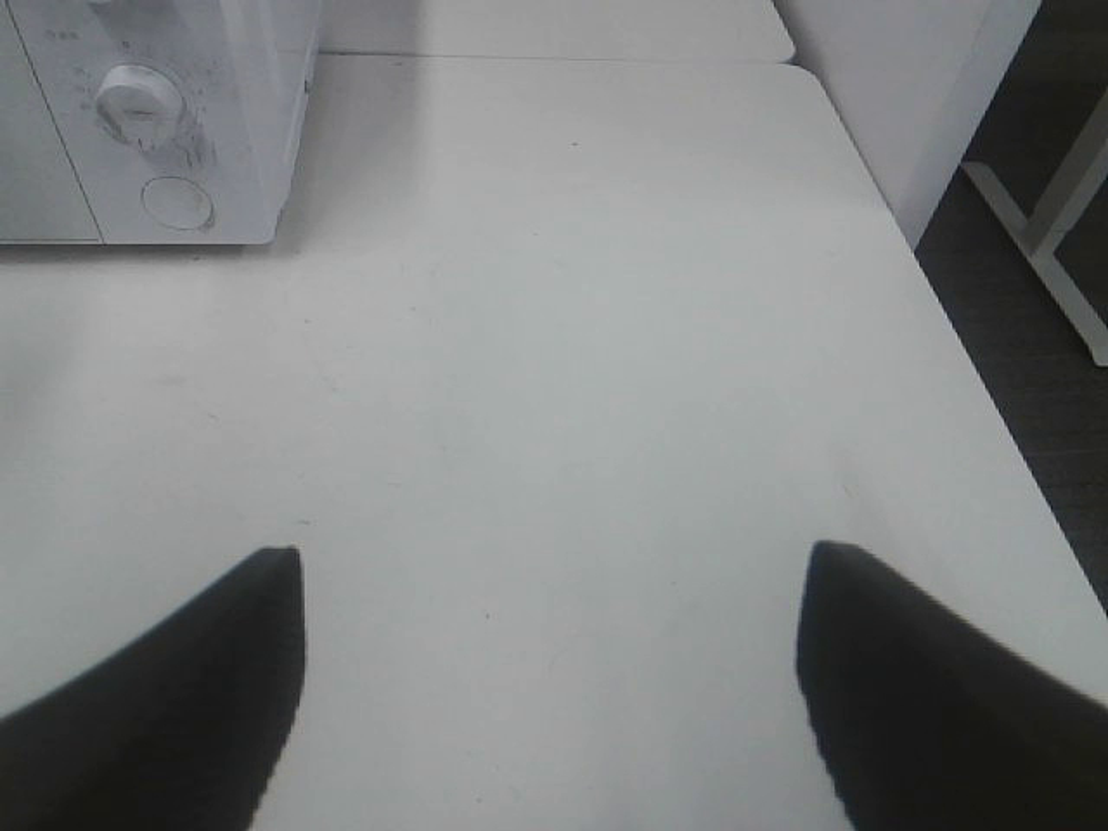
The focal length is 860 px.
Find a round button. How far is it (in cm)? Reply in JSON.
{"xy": [175, 199], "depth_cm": 47.2}
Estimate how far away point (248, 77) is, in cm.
44.1
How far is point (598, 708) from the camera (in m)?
0.356
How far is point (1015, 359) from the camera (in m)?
1.547
